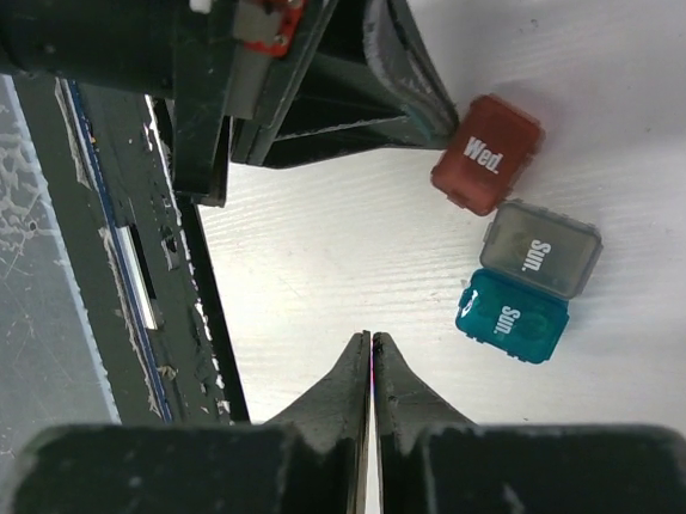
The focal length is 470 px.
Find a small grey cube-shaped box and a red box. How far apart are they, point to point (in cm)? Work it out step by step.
Small grey cube-shaped box: pixel (536, 245), depth ≈ 17.2 cm
Red box: pixel (495, 142), depth ≈ 16.9 cm
Difference across the image ≈ 4.0 cm
Depth difference = 17.2 - 16.9 = 0.3 cm
Distance = sqrt(difference across the image^2 + depth difference^2) = sqrt(4.0^2 + 0.3^2) = 4.0 cm
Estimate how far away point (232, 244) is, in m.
0.26
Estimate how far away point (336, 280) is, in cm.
24.0
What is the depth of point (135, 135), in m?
0.27
